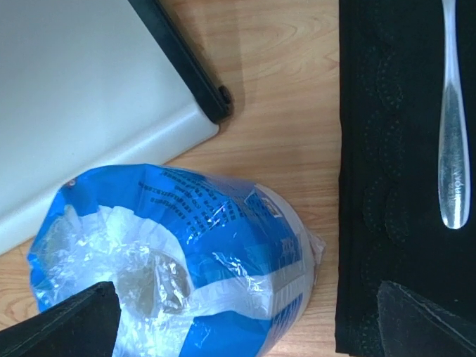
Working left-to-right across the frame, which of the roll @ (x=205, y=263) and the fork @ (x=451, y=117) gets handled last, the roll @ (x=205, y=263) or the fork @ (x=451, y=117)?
The fork.

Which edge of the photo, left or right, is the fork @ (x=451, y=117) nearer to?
Right.

